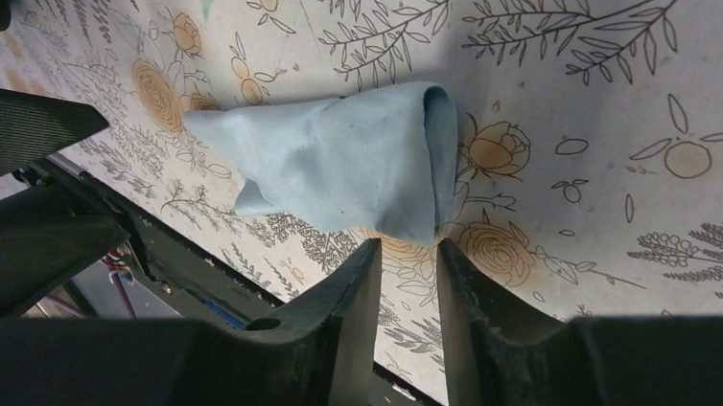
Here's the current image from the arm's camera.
- Please say whether the light-blue cloth at (x=345, y=161) lies to the right of the robot's hand.
- No.
